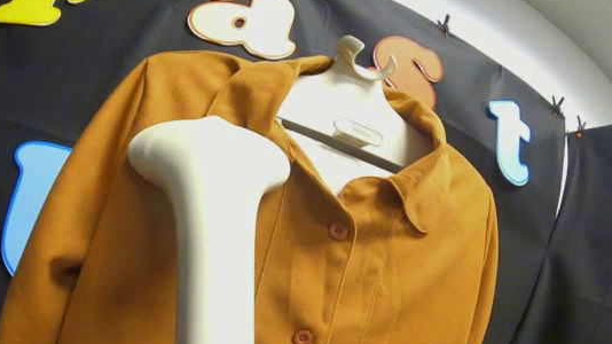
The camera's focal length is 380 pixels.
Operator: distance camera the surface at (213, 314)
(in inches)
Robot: 4.4 in
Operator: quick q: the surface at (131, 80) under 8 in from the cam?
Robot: no
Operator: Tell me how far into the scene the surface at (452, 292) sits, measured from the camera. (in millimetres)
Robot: 315 mm
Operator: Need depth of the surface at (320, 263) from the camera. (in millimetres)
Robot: 277 mm
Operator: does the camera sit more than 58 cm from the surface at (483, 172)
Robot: yes
